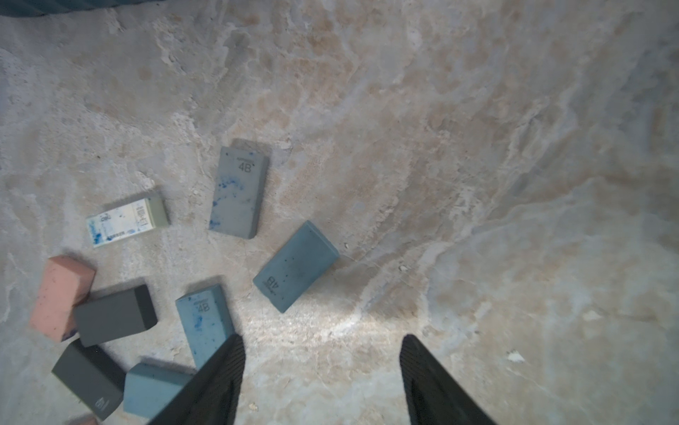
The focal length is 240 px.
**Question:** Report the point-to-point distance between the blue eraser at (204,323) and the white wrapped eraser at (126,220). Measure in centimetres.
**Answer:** 7.0

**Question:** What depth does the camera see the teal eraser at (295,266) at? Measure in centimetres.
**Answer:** 13.0

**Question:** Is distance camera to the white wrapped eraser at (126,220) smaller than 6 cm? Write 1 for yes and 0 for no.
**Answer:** 0

